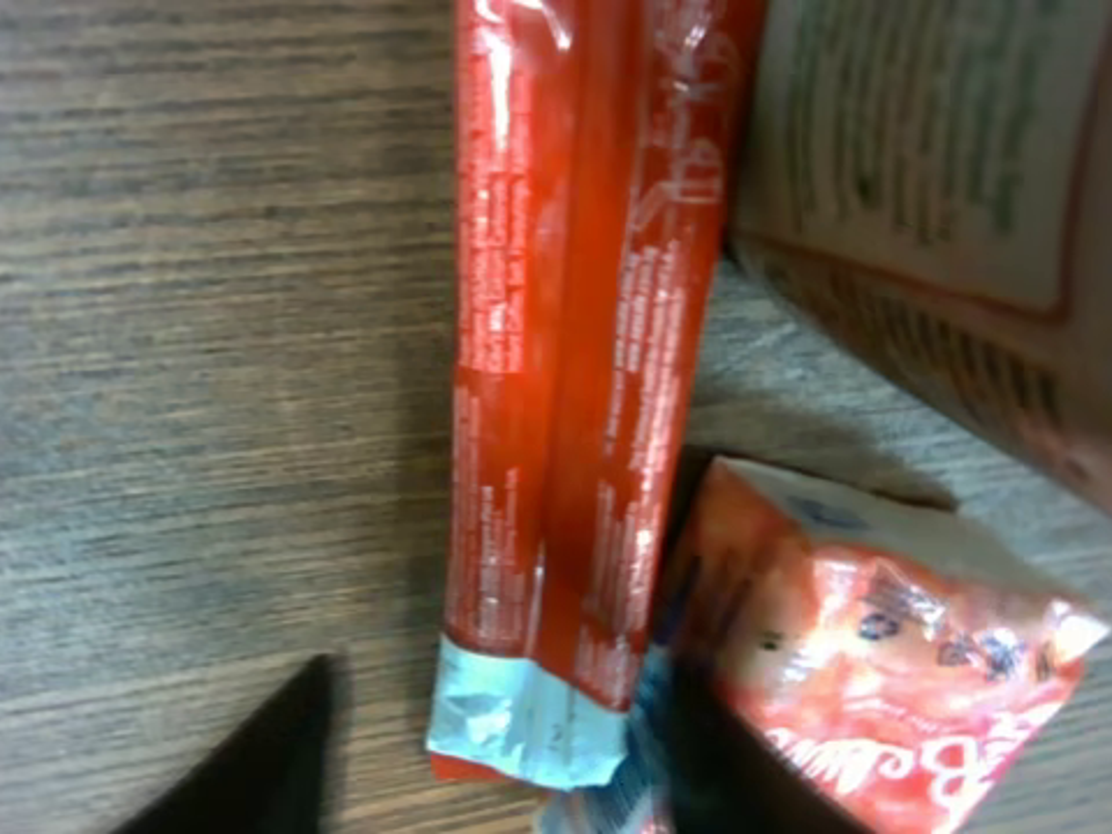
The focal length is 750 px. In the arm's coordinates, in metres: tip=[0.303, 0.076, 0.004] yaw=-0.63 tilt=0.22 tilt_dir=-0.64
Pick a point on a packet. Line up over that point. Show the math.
Packet: pixel (888, 645)
Spot straight below the gripper: (495, 691)
Gap right in the picture ≈ 0.042 m
Gap up in the picture ≈ 0.012 m
Picture right, in the arm's axes = (cos(yaw), sin(yaw)) = (cos(-0.63), sin(-0.63)) = (0.808, -0.589)
Picture up, in the arm's axes = (-sin(yaw), cos(yaw)) = (0.589, 0.808)
Move = gap right · picture right + gap up · picture up = 0.042 · (0.808, -0.589) + 0.012 · (0.589, 0.808) = (0.041, -0.015) m
Goal = tip + move = (0.303, 0.076) + (0.041, -0.015) = (0.344, 0.061) m
Distance to move = √(0.041² + (-0.015)²) = 0.044 m
Lined up before the move (within 0.02 m)? 0.044 ≥ 0.02, so no
